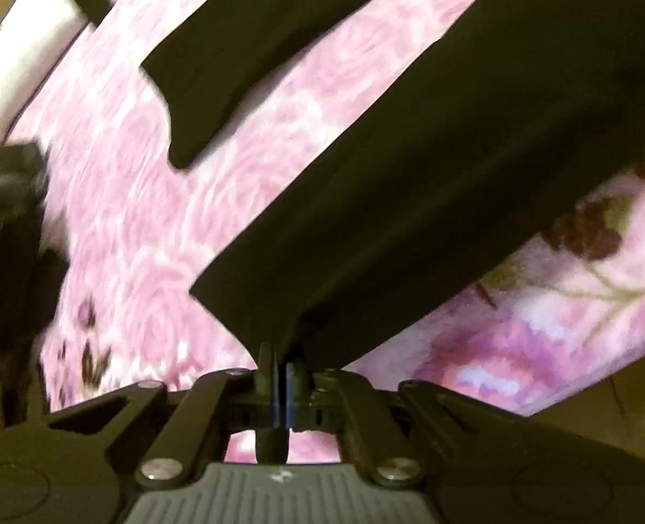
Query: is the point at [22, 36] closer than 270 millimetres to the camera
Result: no
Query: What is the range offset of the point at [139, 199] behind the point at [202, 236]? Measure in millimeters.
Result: 66 millimetres
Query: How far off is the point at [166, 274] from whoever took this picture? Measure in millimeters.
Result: 348 millimetres
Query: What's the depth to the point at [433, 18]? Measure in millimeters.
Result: 243 millimetres
